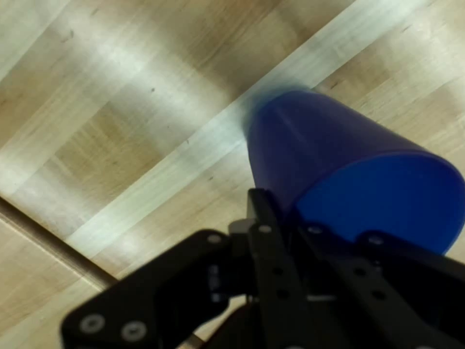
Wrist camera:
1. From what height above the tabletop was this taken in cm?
22
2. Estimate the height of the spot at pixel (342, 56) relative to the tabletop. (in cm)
0
